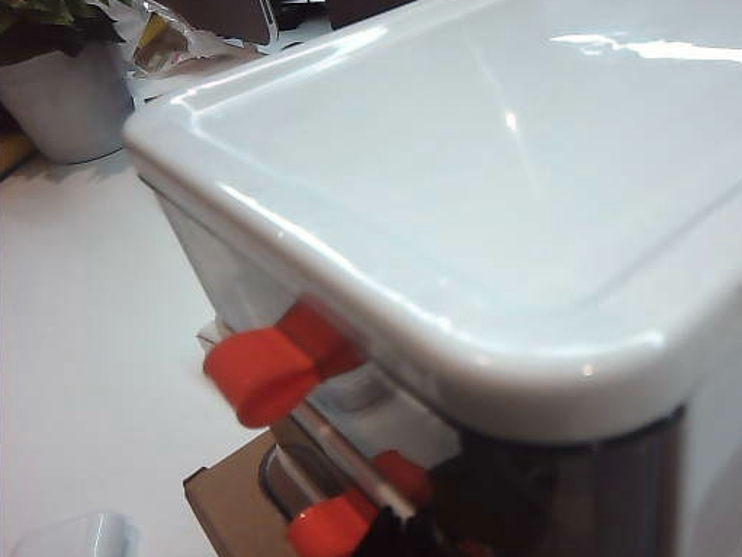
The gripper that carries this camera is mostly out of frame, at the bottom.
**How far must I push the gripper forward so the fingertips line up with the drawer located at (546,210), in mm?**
I'd say 17 millimeters.

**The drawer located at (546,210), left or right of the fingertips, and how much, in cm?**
Just about 1.9 centimeters to the right.

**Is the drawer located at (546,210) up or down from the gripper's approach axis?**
The gripper should go up.

